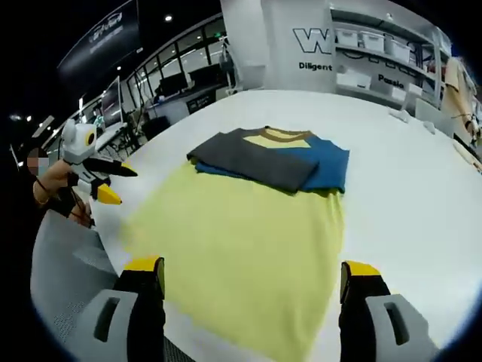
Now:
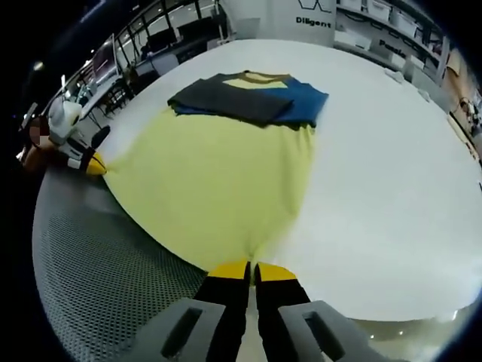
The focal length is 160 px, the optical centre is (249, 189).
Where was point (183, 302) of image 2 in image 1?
on the gripper
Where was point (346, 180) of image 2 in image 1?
hidden
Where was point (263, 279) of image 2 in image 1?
on the gripper
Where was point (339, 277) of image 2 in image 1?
out of view
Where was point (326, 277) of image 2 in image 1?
out of view
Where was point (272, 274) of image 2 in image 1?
on the gripper
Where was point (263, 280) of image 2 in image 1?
on the gripper
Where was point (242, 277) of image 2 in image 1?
on the gripper
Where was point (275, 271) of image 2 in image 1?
on the gripper
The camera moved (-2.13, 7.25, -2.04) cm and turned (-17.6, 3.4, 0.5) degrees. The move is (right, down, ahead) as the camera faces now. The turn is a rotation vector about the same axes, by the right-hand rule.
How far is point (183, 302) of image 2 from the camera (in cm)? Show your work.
Match in image 1: it moves with the camera, so can't triangulate
Estimated depth ~ 5.3 cm
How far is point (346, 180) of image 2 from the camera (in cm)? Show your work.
Match in image 1: hidden, so can't triangulate
Estimated depth ~ 18.1 cm
